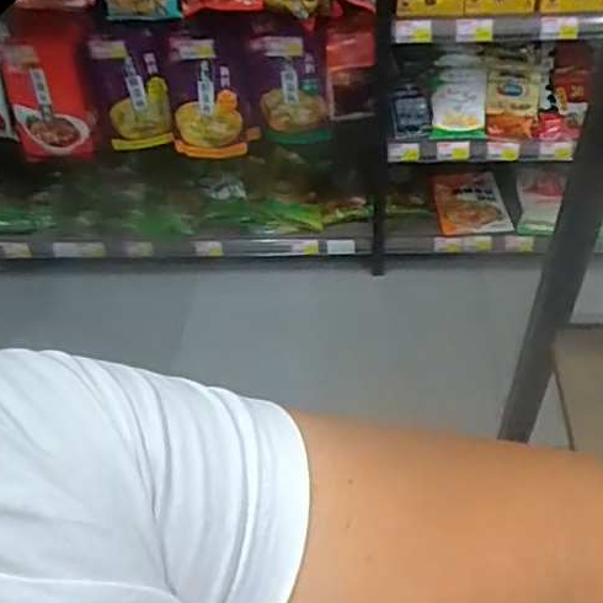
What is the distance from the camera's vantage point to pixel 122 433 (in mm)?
199

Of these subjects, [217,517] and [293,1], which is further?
[293,1]

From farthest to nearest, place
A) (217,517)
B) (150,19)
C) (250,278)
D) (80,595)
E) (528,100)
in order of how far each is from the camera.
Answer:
(250,278) > (528,100) > (150,19) > (217,517) > (80,595)

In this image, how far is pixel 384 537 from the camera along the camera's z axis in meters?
0.214

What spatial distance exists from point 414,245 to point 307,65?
62.1 cm

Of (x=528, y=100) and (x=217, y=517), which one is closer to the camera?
(x=217, y=517)

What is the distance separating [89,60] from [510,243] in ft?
3.762

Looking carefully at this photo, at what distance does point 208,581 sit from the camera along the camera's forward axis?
0.656ft

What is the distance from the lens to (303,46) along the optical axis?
1.353 meters

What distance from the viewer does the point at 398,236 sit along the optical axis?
183.0cm

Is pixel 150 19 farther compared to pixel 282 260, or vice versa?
pixel 282 260

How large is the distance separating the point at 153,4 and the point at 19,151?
0.511m

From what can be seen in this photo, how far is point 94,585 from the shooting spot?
0.178 m

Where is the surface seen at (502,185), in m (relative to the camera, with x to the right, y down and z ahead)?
(0.568, -0.328, 1.966)

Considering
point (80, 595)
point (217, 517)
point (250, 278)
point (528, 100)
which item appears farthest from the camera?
point (250, 278)

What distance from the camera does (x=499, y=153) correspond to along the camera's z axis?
1.678 m

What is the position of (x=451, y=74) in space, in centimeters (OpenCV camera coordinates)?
(35.7, -54.1, 165.5)

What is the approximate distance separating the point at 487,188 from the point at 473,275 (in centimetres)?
27.3

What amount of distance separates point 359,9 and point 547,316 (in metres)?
0.905

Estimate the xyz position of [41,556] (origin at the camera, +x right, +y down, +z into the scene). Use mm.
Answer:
(-64, 63, 175)

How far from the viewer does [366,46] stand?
1465 millimetres

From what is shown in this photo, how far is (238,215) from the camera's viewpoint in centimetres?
178.2

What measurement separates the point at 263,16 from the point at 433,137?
0.514m
